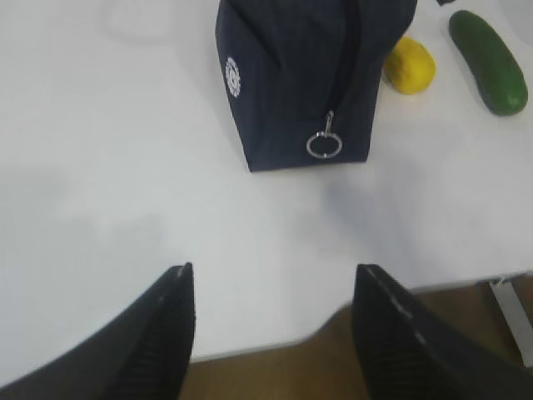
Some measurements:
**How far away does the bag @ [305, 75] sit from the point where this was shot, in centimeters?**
28.1 centimeters.

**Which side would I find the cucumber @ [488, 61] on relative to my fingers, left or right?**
Right.

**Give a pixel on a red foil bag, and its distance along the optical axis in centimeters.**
Not found.

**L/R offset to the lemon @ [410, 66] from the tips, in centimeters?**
Right 14.1 centimeters.

